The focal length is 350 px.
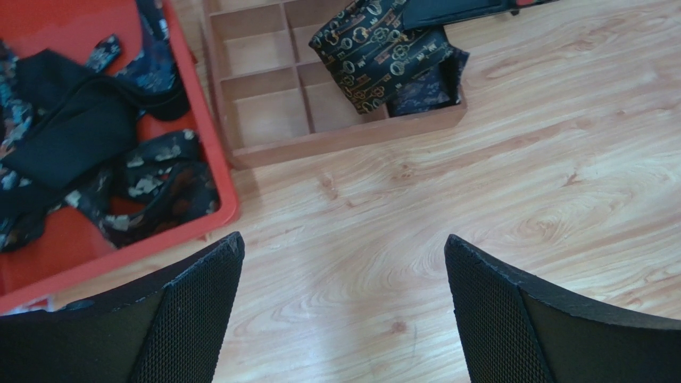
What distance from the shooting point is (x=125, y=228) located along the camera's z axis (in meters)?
0.33

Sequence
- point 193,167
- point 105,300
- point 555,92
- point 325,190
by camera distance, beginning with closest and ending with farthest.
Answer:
point 105,300 → point 193,167 → point 325,190 → point 555,92

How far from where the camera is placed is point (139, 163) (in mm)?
385

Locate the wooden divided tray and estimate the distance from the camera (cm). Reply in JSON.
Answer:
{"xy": [264, 119], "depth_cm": 41.7}

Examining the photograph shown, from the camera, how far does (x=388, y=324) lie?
369 millimetres

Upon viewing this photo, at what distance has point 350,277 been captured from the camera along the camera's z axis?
37.9 cm

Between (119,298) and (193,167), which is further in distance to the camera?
(193,167)

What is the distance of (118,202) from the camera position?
39.0 centimetres

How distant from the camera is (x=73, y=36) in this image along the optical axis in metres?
0.44

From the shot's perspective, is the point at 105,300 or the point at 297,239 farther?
the point at 297,239

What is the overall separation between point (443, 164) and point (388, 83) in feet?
0.55

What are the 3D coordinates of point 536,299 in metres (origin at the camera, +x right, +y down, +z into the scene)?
(0.044, 0.024, 0.078)

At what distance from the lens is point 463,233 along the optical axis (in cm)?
38.9

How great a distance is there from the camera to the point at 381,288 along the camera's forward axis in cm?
37.7

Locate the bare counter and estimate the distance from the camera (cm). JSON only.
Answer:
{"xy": [480, 183], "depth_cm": 40.2}

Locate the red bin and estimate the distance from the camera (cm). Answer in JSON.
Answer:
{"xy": [227, 199], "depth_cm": 31.8}

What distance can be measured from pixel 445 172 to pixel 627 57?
0.946ft

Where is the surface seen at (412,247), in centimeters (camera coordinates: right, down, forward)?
(7.5, 5.9, 38.6)

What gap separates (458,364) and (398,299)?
91 millimetres

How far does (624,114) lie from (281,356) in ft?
1.62
